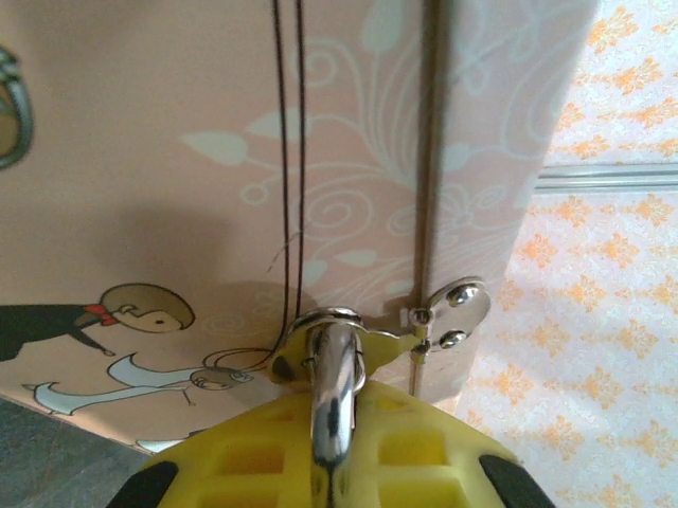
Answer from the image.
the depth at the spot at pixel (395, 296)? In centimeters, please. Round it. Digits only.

7

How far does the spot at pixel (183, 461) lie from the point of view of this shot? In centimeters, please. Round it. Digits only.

6

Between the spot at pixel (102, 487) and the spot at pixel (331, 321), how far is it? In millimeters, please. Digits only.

151

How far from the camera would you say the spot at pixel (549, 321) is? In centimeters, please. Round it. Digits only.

65

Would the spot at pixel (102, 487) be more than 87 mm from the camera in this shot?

yes

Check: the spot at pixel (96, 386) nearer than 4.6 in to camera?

yes

